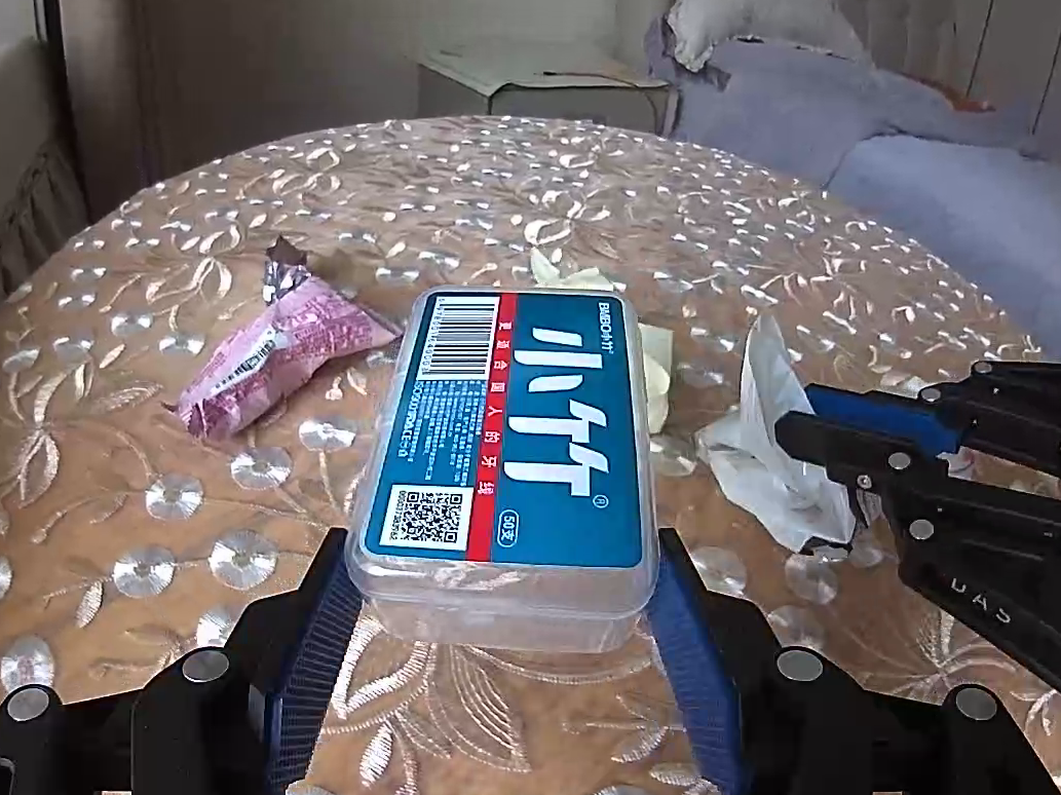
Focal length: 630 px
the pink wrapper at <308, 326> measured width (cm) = 3.5
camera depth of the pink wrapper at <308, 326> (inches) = 10.3
